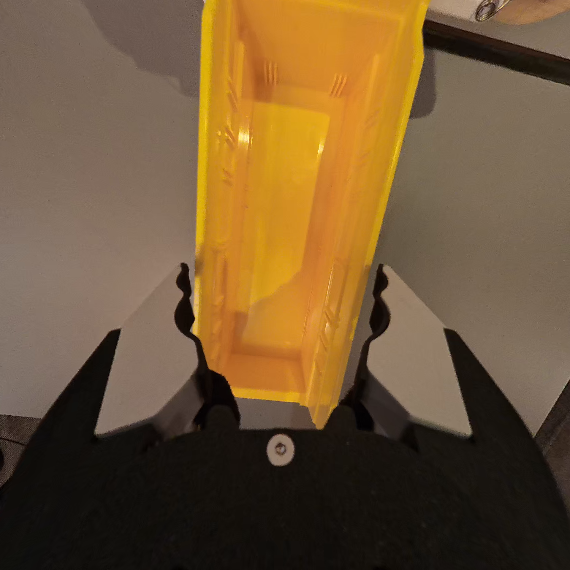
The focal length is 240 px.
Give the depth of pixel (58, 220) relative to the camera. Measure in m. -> 0.30 metres from the camera.
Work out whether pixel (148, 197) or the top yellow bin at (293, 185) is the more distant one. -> Pixel (148, 197) is farther.
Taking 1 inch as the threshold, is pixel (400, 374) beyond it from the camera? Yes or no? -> Yes
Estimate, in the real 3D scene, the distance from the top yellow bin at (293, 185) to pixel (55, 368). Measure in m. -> My estimate is 0.43 metres.
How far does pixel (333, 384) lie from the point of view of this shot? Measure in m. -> Its depth is about 0.18 metres.
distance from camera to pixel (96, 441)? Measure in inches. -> Looks like 2 inches.
